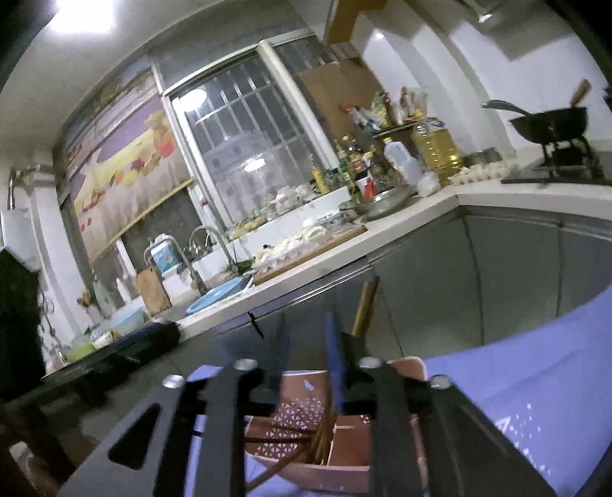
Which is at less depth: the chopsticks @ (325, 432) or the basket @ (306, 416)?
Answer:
the chopsticks
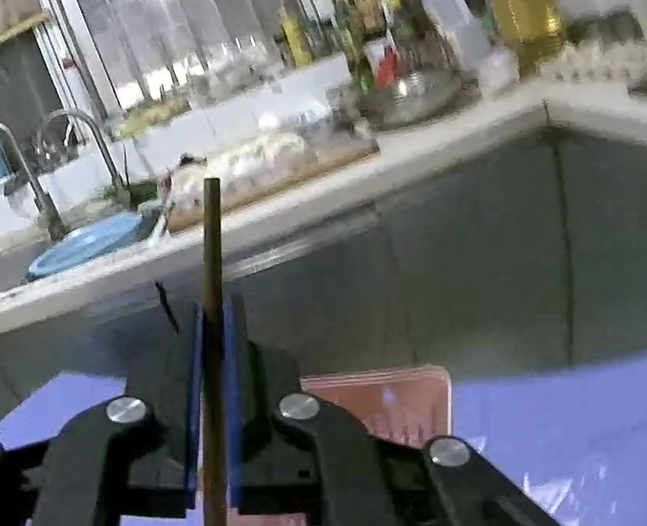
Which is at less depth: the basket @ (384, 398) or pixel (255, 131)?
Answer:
the basket @ (384, 398)
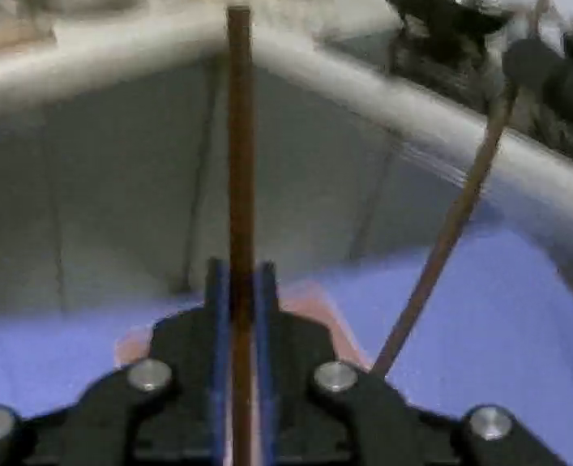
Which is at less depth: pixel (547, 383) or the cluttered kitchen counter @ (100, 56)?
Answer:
pixel (547, 383)
